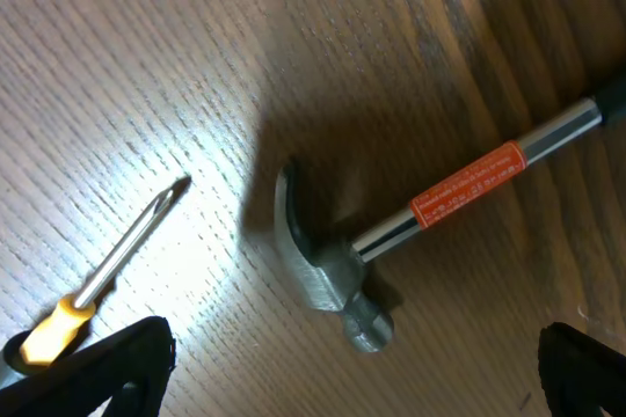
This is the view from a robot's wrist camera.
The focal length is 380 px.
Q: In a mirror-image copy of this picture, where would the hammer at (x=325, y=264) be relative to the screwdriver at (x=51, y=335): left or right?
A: left
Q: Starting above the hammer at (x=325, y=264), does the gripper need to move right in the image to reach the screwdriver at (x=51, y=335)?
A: no
